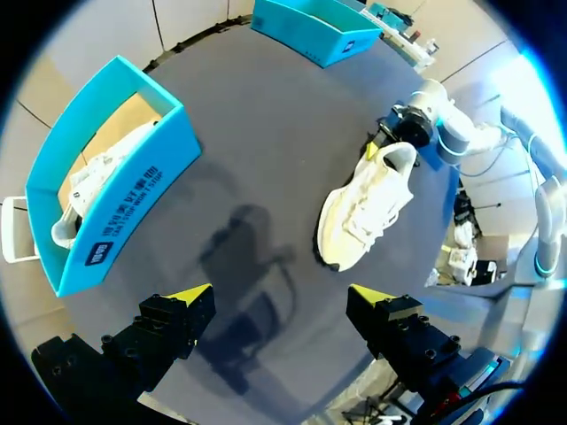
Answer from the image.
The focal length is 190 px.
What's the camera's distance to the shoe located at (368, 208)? approx. 10.7 in
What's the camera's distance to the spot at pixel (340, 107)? approx. 15.4 in
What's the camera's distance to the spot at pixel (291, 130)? approx. 14.0 in
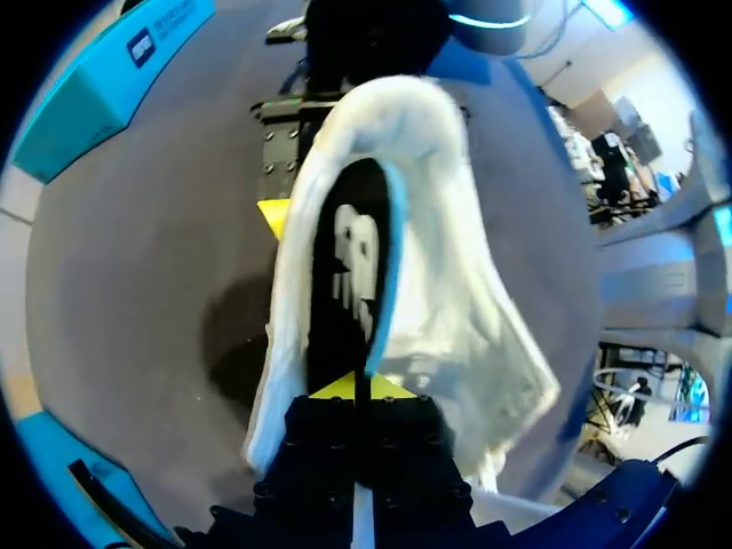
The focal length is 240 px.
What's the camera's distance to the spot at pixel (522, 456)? approx. 7.2 in
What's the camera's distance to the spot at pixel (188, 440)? approx. 5.1 in
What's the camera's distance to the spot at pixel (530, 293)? approx. 7.8 in
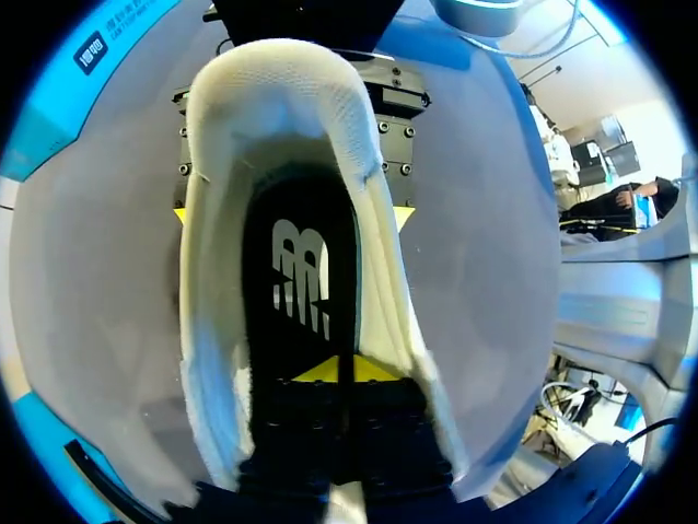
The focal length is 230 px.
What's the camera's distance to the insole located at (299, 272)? approx. 4.4 in
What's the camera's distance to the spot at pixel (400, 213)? approx. 4.2 in
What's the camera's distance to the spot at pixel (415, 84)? approx. 3.3 in
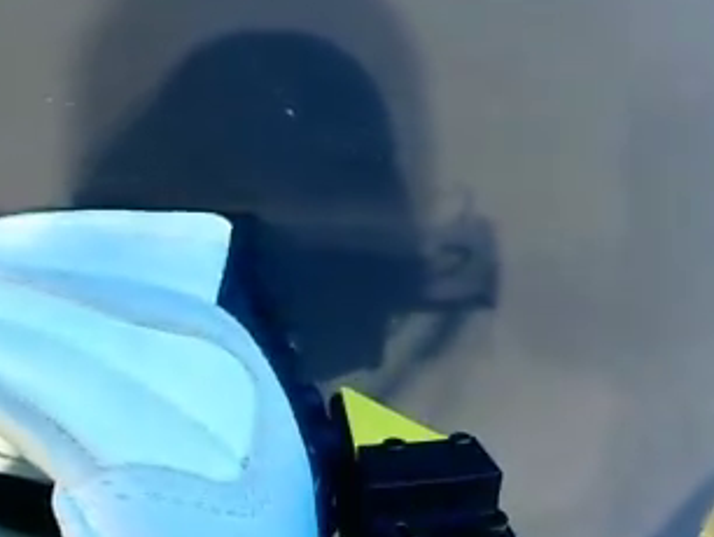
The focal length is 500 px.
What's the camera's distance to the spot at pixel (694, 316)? approx. 7.1 in
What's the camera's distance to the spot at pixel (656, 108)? approx. 6.1 in
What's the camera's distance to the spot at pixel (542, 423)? approx. 6.8 in
